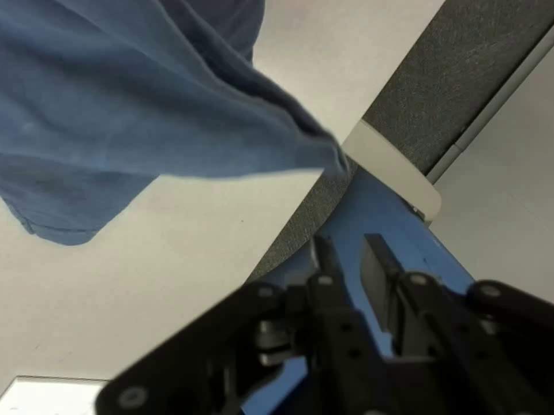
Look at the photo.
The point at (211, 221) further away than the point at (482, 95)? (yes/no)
No.
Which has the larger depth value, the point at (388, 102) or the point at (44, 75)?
The point at (388, 102).
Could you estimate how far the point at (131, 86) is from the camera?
0.251 m.
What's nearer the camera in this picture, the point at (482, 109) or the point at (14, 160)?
The point at (14, 160).
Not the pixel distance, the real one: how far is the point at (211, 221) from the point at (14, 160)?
0.169 m.
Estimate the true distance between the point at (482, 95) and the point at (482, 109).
0.057 m.
